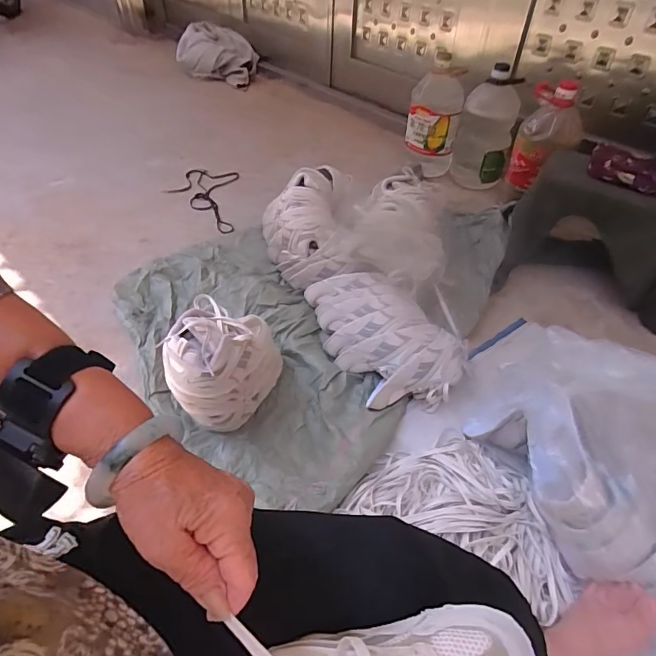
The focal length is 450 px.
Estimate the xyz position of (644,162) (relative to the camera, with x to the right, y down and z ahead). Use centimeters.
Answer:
(72.0, -37.7, 103.3)

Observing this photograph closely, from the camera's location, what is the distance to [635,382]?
1.901ft

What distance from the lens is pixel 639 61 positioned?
119.1 cm

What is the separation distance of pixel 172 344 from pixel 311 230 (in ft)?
1.484

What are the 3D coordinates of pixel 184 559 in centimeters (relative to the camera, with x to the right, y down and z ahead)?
(-7.9, 12.7, 24.9)

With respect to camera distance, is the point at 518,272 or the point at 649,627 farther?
the point at 518,272

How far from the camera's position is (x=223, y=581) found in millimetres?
262

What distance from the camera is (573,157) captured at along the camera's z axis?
1.096m

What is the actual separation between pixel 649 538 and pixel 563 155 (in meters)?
0.905

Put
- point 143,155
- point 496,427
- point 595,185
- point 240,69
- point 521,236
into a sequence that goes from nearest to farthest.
point 496,427
point 595,185
point 521,236
point 143,155
point 240,69

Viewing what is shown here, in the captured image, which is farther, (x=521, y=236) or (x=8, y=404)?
(x=521, y=236)

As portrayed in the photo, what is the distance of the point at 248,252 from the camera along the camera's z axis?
1172mm

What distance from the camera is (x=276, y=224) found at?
3.642ft

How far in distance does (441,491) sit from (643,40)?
127.6 centimetres

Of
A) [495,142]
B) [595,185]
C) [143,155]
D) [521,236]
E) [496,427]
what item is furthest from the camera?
[143,155]

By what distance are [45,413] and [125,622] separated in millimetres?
150

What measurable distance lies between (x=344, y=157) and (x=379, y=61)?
0.448 metres

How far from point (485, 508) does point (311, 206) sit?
0.720 meters

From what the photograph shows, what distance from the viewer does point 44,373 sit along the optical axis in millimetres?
263

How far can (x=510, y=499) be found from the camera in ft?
2.263

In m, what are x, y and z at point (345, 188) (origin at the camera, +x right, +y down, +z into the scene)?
(0.045, -0.359, 1.170)

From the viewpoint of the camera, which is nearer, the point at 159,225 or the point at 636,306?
the point at 636,306

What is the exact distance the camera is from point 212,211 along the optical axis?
4.482 ft
